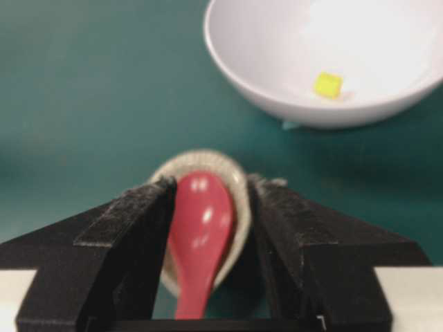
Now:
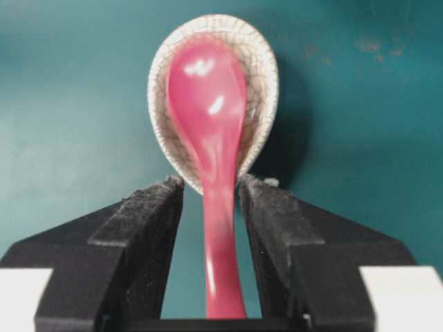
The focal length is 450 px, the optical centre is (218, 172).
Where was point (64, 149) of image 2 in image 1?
hidden
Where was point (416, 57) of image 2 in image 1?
[368, 195]
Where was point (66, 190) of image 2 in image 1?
hidden
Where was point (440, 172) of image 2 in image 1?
hidden
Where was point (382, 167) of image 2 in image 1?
hidden
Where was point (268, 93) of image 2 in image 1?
[242, 214]
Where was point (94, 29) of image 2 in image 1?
[100, 160]
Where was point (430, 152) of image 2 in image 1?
hidden
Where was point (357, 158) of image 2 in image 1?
hidden
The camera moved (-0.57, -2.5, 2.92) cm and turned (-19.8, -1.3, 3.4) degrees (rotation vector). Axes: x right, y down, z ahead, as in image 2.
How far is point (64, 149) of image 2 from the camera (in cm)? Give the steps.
In image 1: hidden, so can't triangulate
Depth ~ 24.9 cm
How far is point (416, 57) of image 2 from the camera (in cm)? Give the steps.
In image 1: (368, 195)
Lens distortion: small
Without the rotation = (368, 195) rotated by (19.8, 1.3, -3.4) degrees = (383, 25)
Disparity in x = 383 - 416 = -33 px
Pixels from centre = 383 - 218 = 165 px
Depth = (focal length * move right - pixels from centre * move ahead) / disparity = (450 * (-0.57) - 165 * 2.92) / (-33) = (-256.5 - 481.8) / (-33) = -738.3 / (-33) = 22.4 cm
